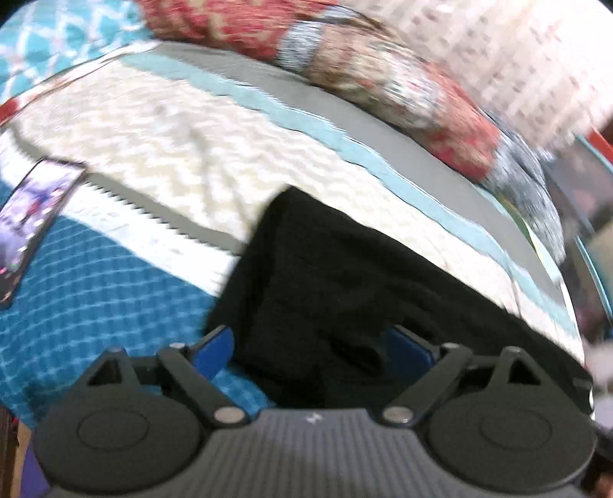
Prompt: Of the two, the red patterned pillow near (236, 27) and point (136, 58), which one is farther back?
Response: Probably the red patterned pillow near (236, 27).

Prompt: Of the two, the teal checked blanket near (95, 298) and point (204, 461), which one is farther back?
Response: Probably the teal checked blanket near (95, 298).

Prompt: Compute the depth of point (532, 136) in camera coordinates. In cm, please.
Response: It's 107.0 centimeters away.

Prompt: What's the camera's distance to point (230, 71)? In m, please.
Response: It's roughly 0.423 meters from the lens.

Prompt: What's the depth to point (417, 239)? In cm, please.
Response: It's about 38.5 centimeters away.

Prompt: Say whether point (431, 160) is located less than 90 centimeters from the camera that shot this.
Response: yep

